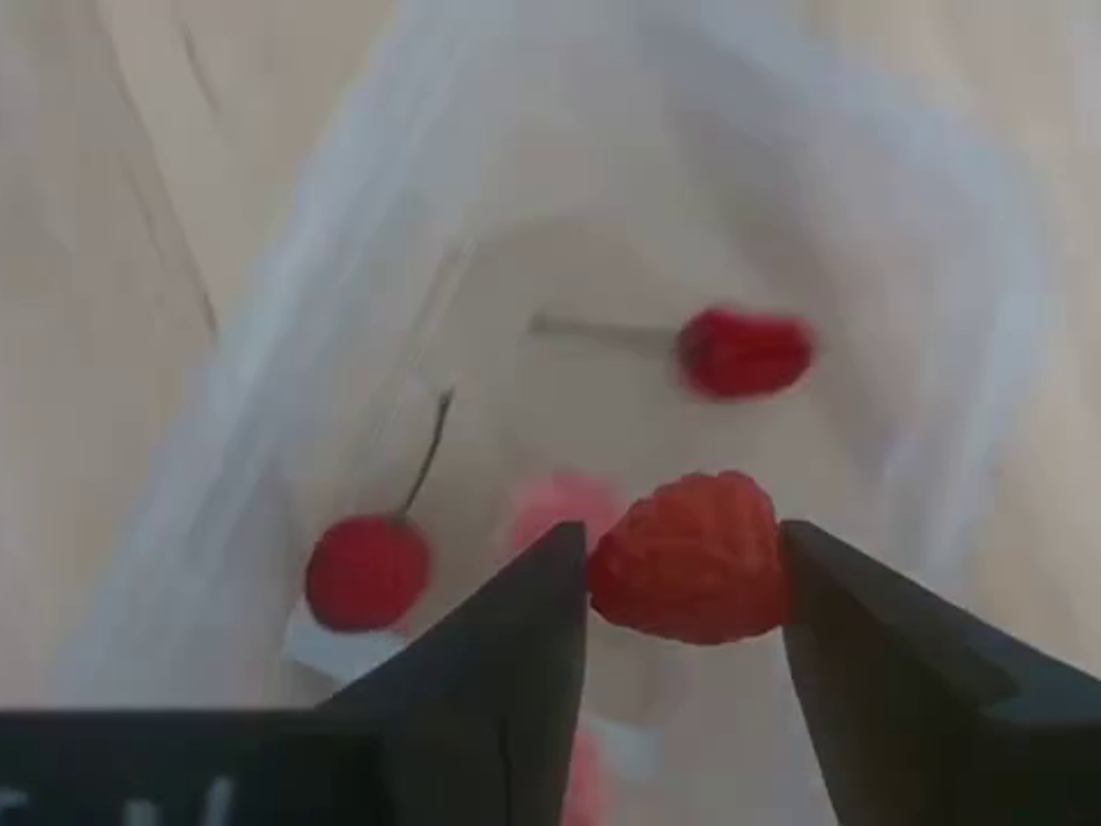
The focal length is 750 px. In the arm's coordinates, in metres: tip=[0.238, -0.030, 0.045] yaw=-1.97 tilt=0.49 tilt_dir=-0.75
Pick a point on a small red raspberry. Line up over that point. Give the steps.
Small red raspberry: at (689, 554)
Going straight down, the gripper lands at: (692, 544)
Gap right in the picture ≈ -0.004 m
Gap up in the picture ≈ -0.001 m
Picture right, in the arm's axes = (cos(yaw), sin(yaw)) = (cos(-1.97), sin(-1.97)) = (-0.389, -0.921)
Picture up, in the arm's axes = (-sin(yaw), cos(yaw)) = (0.921, -0.389)
Move = gap right * picture right + gap up * picture up = -0.004 * (-0.389, -0.921) + (-0.001) * (0.921, -0.389) = (0.001, 0.004) m
Target = tip + move = (0.238, -0.030) + (0.001, 0.004) = (0.239, -0.026) m
Length of the move = sqrt(0.001^2 + 0.004^2) = 0.004 m
Already lined up (within 0.02 m)? 0.004 < 0.02, so yes
